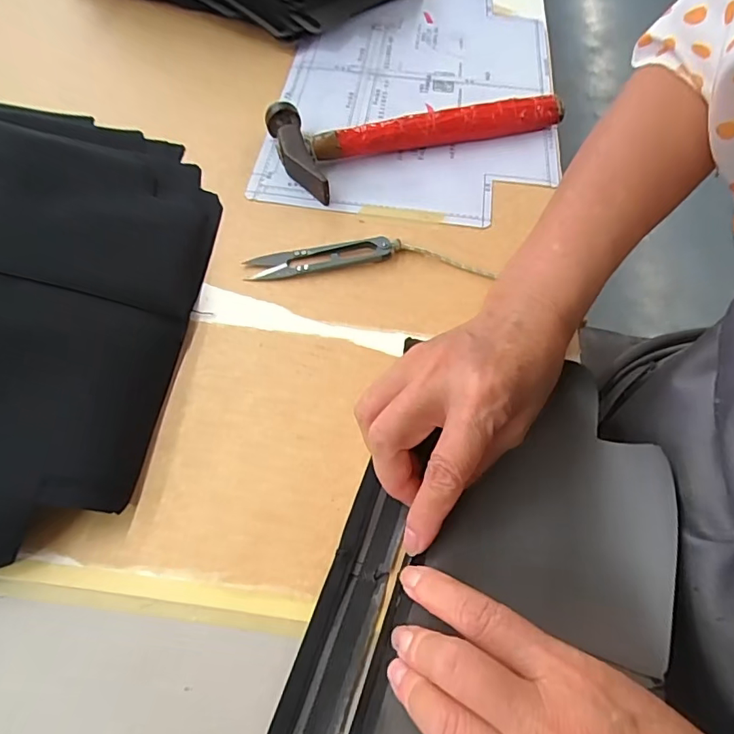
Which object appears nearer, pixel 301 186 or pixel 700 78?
pixel 700 78

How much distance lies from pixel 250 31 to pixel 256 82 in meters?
0.072

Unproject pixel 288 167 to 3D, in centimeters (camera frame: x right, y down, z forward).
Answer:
(-6.1, -15.7, 39.2)

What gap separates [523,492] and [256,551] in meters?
0.148

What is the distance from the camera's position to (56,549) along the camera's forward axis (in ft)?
0.842

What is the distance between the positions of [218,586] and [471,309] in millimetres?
225

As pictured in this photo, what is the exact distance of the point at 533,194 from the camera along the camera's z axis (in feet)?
1.299

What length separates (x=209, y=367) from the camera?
12.35 inches

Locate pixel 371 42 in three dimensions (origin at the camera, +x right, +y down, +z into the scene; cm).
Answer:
(0.5, -32.2, 49.5)

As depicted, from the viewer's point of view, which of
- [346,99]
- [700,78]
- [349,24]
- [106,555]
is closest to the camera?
[106,555]

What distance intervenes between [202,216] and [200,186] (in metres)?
0.044

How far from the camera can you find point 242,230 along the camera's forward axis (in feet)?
1.226

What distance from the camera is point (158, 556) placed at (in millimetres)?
258

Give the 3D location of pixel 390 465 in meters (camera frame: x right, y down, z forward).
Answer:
(0.012, 0.049, 0.247)

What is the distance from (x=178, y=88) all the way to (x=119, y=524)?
39.4 centimetres

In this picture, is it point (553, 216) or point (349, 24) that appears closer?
point (553, 216)

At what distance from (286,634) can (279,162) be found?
334 mm

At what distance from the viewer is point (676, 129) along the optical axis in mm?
293

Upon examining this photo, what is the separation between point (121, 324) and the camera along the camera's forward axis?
0.987 feet

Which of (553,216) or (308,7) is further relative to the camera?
(308,7)

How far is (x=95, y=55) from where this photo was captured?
0.482m

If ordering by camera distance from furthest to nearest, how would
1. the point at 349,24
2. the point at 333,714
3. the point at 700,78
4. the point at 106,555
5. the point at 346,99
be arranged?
the point at 349,24
the point at 346,99
the point at 700,78
the point at 106,555
the point at 333,714

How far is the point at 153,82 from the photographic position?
46.7 centimetres
